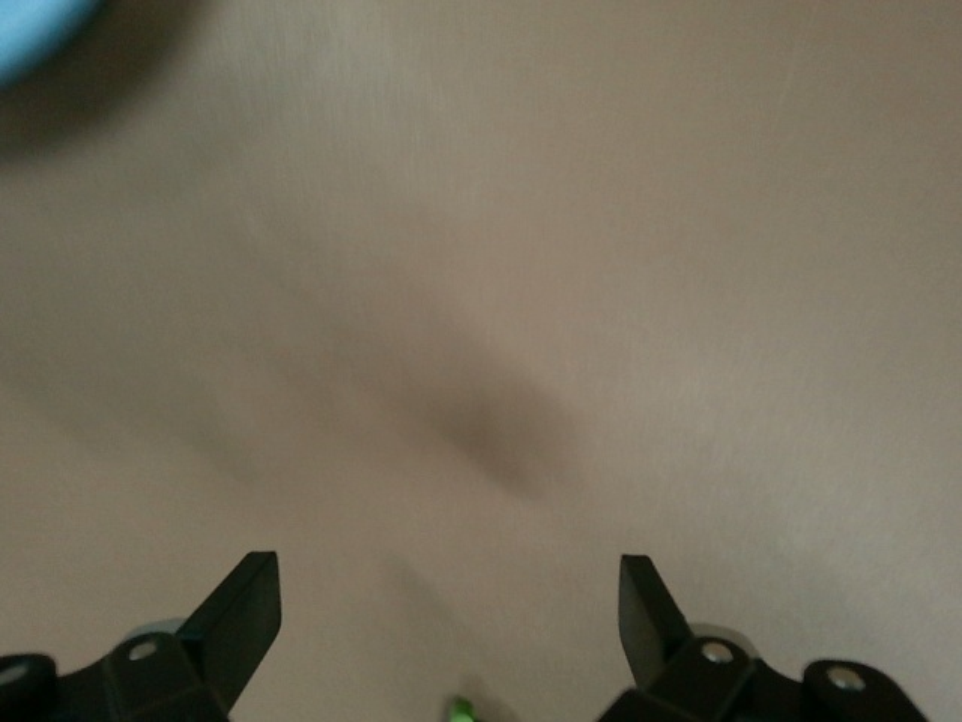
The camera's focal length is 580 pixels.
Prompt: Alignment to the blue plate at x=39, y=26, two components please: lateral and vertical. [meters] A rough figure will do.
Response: 0.11 m left and 0.15 m up.

